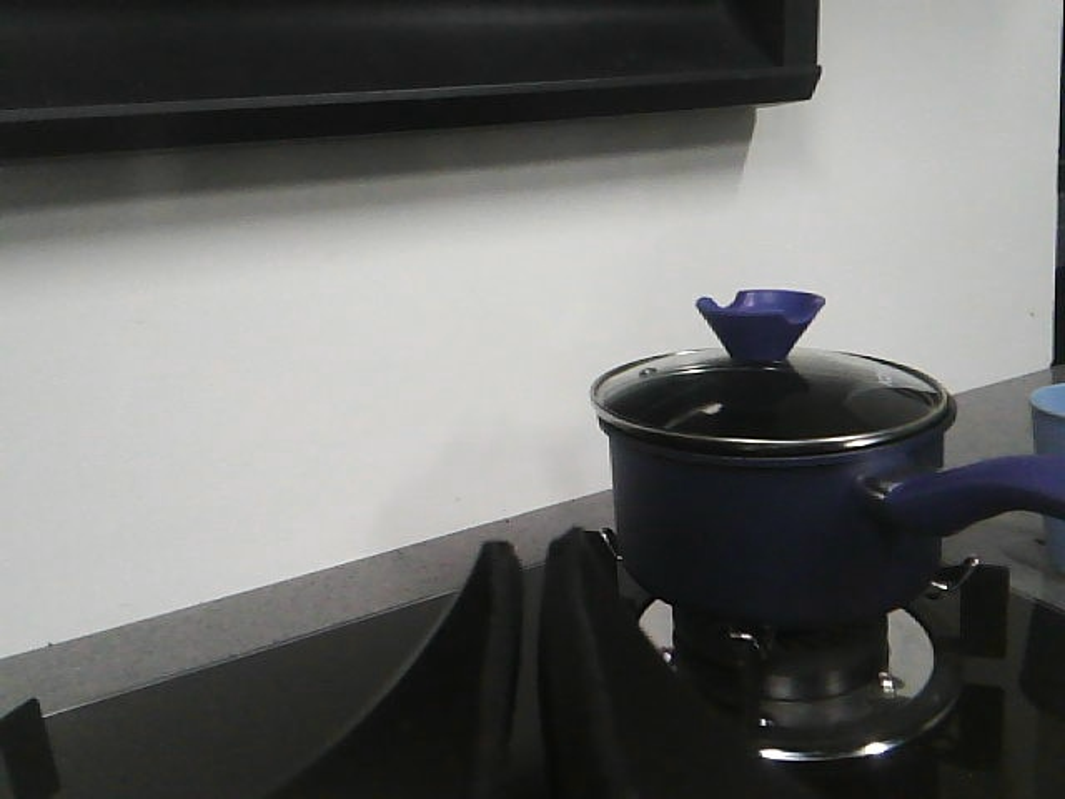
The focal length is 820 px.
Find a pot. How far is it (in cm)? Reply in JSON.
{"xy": [786, 500], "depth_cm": 34.1}
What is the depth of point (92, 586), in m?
0.546
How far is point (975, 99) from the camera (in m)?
0.759
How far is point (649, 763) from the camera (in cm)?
6.6
